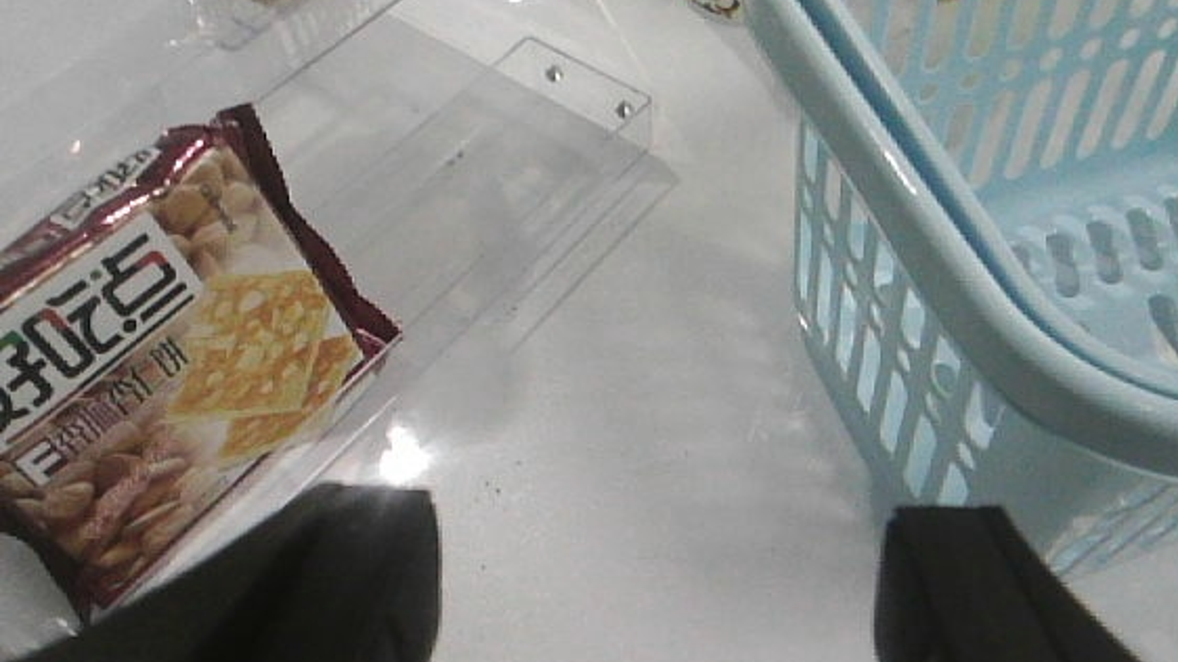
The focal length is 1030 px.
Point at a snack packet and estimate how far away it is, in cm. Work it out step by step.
Position in the image: (189, 332)
Opposite edges: (51, 213), (248, 466)
Size in the image = √((248 − 51)² + (466 − 213)²) = 321 px
Actual size ≈ 10.9 cm
Distance = focal length × actual size / size in the image = 1030 × 10.9 / 321 = 35.0 cm
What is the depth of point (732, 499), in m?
0.408
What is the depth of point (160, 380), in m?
0.342
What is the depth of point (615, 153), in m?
0.518
